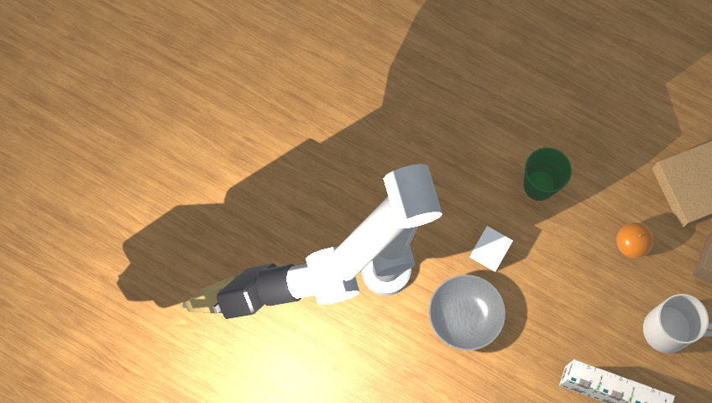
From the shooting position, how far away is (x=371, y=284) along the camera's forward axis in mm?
2243

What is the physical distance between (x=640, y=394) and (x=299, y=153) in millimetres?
764

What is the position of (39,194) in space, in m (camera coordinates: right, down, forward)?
(-0.594, -0.013, 2.316)

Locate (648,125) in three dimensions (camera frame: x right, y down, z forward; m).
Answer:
(0.561, -0.146, 2.370)

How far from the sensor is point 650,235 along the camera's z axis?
225.6cm

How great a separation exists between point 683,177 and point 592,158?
17.3 centimetres

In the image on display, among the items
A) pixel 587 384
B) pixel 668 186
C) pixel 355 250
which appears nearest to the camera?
pixel 355 250

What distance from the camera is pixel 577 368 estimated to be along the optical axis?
215.1 cm

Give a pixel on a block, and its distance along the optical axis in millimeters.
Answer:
[491,248], 2244 millimeters

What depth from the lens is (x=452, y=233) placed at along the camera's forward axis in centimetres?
230.7

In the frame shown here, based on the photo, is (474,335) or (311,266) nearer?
(311,266)

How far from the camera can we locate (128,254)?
228.7 centimetres

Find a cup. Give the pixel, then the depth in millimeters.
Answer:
[546, 173], 2337 millimeters

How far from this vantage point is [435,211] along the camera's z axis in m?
1.777

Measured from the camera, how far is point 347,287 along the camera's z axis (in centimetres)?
192.1

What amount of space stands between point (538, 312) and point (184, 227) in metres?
0.675

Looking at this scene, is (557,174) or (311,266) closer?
(311,266)

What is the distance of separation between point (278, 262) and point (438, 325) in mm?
318

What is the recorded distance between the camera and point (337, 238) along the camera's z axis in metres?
2.301
